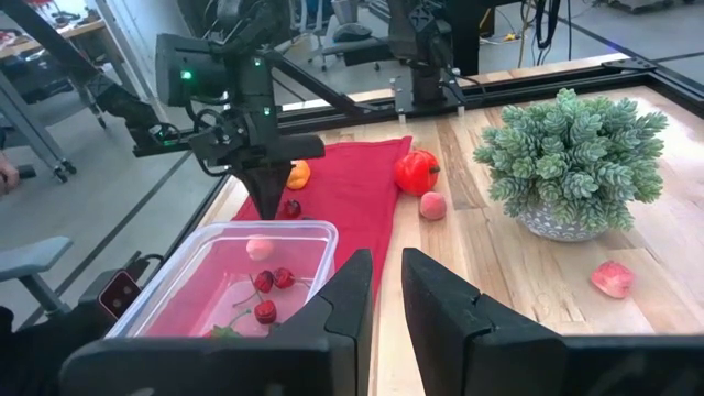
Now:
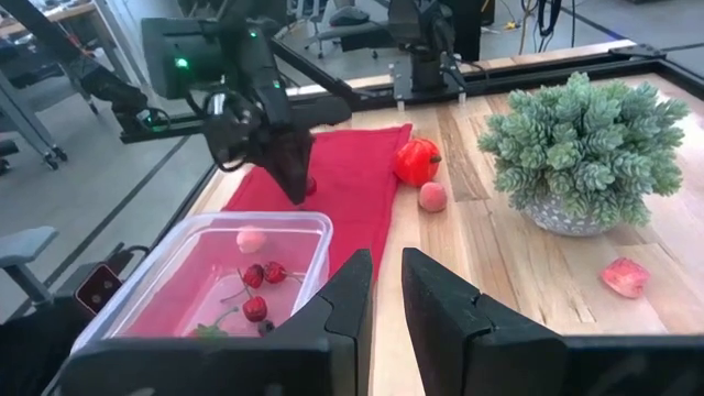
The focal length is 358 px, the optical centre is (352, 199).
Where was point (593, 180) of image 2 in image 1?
[579, 189]
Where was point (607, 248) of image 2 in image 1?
[598, 252]
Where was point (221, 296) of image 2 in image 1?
[234, 300]
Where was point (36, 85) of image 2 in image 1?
[47, 100]
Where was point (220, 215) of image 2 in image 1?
[230, 224]
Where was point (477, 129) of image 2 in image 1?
[476, 140]
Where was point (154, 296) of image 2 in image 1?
[171, 300]
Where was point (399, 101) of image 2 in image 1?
[401, 114]
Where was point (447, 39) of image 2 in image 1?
[444, 55]
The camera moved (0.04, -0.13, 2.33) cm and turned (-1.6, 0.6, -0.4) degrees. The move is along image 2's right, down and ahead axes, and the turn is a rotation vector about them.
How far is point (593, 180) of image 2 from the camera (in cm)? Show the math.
Same point in image 1: (579, 189)
Lens distortion: small
Corrected for the turn = (579, 189) rotated by (1.6, -0.6, 0.4) degrees = (574, 181)
Disparity in x = 574 - 593 = -19 px
Pixels from centre = 574 - 352 = 222 px
Depth = (focal length * move right - pixels from centre * move ahead) / disparity = (358 * 0.04 - 222 * 2.33) / (-19) = (14.32 - 517.26) / (-19) = -502.94 / (-19) = 26.5 cm
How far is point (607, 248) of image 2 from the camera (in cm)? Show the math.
Same point in image 1: (598, 252)
Lens distortion: small
Corrected for the turn = (598, 252) rotated by (1.6, -0.6, 0.4) degrees = (591, 243)
Disparity in x = 591 - 607 = -16 px
Pixels from centre = 591 - 352 = 239 px
Depth = (focal length * move right - pixels from centre * move ahead) / disparity = (358 * 0.04 - 239 * 2.33) / (-16) = (14.32 - 556.87) / (-16) = -542.55 / (-16) = 33.9 cm
